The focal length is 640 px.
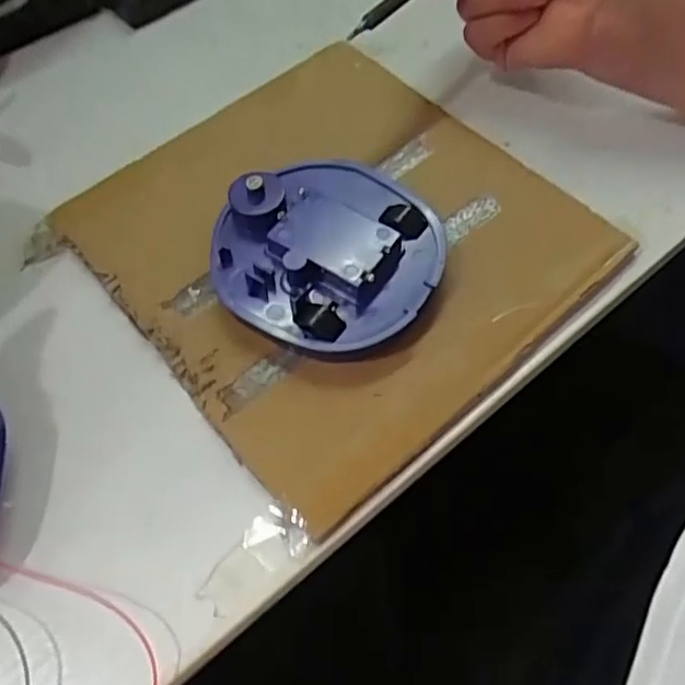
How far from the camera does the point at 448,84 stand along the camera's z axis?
1.324ft

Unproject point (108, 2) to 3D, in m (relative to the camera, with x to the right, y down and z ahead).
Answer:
(-0.162, -0.235, 0.446)

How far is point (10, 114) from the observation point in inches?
15.63

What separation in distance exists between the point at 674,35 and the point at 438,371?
21.1cm

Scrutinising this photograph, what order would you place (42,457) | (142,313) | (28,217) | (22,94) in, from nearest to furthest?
(42,457)
(142,313)
(28,217)
(22,94)

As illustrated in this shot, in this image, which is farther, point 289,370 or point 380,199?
point 380,199

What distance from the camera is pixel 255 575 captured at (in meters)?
0.260

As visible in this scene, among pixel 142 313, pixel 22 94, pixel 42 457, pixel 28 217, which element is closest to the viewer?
pixel 42 457

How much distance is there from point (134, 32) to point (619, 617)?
60.1cm

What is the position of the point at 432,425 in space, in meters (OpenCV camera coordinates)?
(0.040, 0.036, 0.284)

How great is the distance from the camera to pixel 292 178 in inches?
12.54

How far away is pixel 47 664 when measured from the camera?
242 millimetres

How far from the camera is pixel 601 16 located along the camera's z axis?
332 millimetres

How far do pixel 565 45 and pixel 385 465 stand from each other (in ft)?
0.796

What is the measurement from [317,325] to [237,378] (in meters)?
0.044

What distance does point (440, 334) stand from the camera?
11.98 inches

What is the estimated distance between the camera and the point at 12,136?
38.3 centimetres

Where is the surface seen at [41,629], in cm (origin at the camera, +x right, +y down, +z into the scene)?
(-11.7, 11.1, 24.9)

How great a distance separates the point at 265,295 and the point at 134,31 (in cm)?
24.8

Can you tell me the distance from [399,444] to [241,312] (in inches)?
3.73

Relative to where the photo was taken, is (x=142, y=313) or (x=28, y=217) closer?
(x=142, y=313)

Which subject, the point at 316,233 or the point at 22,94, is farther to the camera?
the point at 22,94

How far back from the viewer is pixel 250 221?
0.312m
